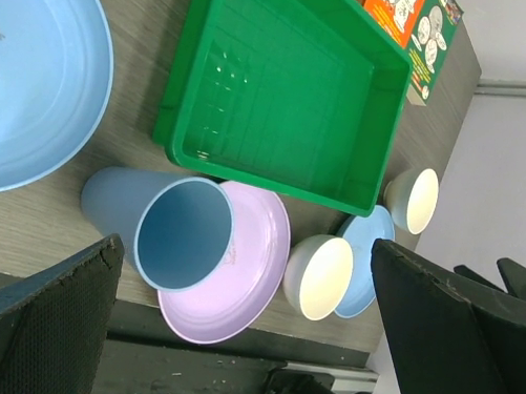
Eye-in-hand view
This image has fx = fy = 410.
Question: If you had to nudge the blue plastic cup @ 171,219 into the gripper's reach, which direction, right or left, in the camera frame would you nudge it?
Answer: right

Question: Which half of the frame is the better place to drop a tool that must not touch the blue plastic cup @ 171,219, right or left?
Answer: right

